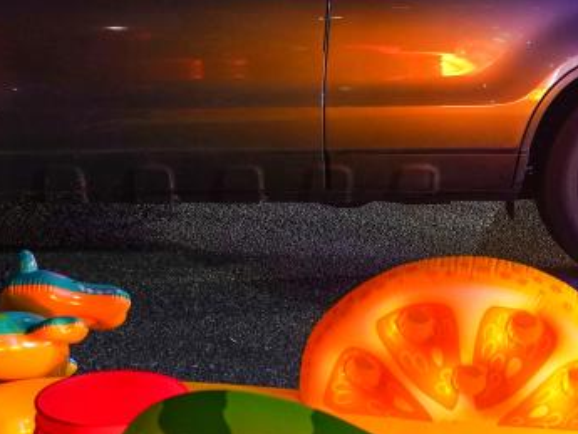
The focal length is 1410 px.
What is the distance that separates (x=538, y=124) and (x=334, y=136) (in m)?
0.78

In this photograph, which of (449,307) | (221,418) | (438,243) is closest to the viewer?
(221,418)

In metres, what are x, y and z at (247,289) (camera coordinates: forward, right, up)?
(5.32, -0.15, -0.27)

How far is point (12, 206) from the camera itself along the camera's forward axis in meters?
6.53

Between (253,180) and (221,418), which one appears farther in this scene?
(253,180)

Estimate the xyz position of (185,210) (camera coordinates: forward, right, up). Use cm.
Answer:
(644, -47, 3)

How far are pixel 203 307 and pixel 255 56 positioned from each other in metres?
0.92

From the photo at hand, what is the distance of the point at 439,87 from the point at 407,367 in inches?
69.3

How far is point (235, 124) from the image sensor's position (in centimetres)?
510

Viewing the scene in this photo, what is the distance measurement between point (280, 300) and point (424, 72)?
984 millimetres

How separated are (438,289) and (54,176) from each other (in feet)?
7.15

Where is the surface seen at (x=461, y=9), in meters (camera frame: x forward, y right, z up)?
(5.04, 0.62, 0.75)

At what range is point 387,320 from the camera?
3.50 meters

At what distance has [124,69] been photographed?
16.6 ft

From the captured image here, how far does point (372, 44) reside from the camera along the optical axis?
199 inches

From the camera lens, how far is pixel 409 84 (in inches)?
200

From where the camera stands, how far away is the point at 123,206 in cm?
650

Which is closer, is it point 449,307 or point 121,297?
point 449,307

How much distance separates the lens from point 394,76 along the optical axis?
5068 mm

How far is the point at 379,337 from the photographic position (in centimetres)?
351

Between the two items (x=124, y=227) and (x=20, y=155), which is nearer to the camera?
(x=20, y=155)

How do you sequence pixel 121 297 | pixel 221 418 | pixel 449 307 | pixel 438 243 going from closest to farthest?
pixel 221 418, pixel 449 307, pixel 121 297, pixel 438 243

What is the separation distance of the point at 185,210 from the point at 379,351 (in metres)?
3.02
